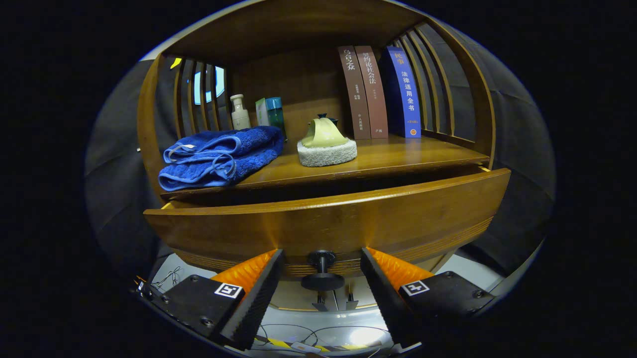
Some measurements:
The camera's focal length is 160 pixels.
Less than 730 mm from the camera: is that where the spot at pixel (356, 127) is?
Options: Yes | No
Yes
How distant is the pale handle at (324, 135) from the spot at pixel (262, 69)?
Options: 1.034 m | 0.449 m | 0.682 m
0.449 m
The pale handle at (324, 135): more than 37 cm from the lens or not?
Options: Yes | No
No
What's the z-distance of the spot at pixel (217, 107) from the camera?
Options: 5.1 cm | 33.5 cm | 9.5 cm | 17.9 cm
33.5 cm
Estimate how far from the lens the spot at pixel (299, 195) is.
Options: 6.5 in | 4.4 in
6.5 in
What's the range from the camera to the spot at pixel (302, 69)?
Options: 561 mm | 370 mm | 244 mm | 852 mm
370 mm
